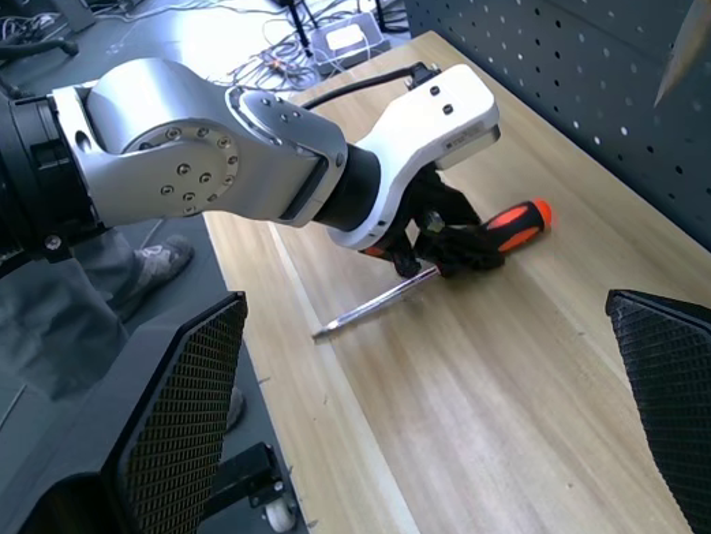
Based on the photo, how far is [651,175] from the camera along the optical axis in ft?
1.222

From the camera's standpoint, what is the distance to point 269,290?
0.393 m

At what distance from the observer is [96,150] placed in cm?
22.0

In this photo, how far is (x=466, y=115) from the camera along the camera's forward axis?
0.277 metres

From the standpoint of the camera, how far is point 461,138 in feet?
0.934

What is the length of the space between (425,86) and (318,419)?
0.202 metres

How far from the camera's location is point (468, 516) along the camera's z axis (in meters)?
0.271

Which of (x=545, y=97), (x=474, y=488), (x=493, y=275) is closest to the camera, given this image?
(x=474, y=488)

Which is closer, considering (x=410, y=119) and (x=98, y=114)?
(x=98, y=114)

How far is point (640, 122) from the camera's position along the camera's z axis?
355 millimetres

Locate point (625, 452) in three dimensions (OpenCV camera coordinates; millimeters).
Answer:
(139, 95, 270)

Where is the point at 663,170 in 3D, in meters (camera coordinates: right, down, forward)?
(0.212, -0.067, 0.358)

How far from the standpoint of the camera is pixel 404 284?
36.6 centimetres

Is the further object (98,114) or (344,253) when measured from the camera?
(344,253)

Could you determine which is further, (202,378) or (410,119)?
(410,119)

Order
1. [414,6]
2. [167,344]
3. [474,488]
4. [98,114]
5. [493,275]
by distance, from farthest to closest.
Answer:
[414,6], [493,275], [474,488], [98,114], [167,344]

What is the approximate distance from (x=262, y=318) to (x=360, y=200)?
12.6 cm

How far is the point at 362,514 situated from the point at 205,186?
0.609ft

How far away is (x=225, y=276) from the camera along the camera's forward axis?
1.356 feet

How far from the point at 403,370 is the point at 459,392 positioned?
0.037m

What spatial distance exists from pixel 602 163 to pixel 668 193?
0.217 feet

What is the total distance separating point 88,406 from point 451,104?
0.838 feet

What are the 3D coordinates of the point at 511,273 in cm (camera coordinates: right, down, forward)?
(10.3, 0.4, 35.3)
